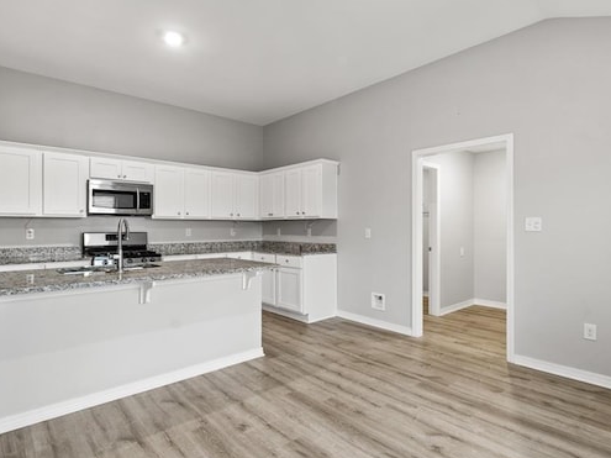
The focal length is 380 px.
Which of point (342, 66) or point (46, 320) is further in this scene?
point (342, 66)

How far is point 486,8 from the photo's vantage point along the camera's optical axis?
10.0 ft

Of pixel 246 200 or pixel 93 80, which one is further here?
pixel 246 200

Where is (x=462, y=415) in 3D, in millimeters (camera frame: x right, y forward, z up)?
(1054, 2565, -1252)

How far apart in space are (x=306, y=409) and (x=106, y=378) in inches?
57.8

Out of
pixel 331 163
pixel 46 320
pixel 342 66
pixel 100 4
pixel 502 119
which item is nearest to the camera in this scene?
pixel 46 320

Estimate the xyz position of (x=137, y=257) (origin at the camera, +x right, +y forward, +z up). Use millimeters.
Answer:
(-2172, 4842, -363)

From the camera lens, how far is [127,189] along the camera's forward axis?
4.74 metres

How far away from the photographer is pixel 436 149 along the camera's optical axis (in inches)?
161

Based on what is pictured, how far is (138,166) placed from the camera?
192 inches

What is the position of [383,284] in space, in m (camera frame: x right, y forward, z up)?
(0.96, 4.66, -0.68)

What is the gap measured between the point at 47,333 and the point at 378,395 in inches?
93.0

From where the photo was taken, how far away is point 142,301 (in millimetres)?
2906

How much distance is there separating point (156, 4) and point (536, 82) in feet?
10.9

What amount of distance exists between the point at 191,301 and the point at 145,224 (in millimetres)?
2533

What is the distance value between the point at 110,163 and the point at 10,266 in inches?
61.0

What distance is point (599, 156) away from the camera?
9.86 feet

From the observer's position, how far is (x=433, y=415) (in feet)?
8.44

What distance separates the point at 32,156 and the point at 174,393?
10.2ft

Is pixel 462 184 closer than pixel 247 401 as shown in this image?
No

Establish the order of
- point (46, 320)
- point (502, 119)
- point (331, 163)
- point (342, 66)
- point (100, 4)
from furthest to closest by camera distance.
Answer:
1. point (331, 163)
2. point (342, 66)
3. point (502, 119)
4. point (100, 4)
5. point (46, 320)

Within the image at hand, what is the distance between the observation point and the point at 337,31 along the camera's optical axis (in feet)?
11.3

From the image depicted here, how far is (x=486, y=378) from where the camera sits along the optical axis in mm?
3188
